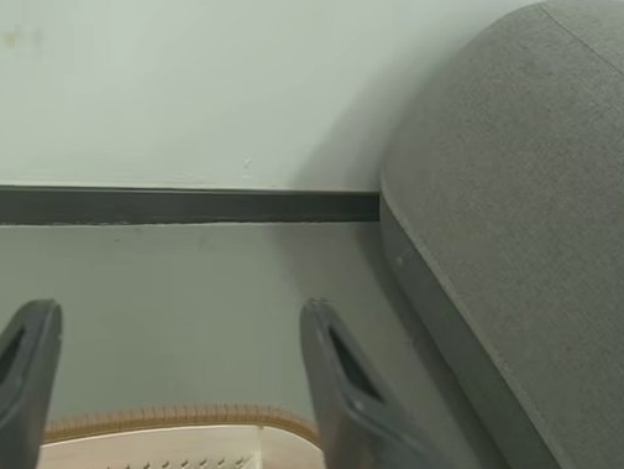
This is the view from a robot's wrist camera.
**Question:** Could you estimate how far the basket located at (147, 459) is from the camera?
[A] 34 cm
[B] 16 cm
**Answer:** [A]

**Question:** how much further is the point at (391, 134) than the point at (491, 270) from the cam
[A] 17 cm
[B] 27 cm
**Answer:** [A]

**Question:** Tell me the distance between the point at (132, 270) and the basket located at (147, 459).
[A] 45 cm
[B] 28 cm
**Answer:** [B]

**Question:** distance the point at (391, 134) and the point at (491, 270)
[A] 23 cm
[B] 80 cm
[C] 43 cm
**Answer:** [A]

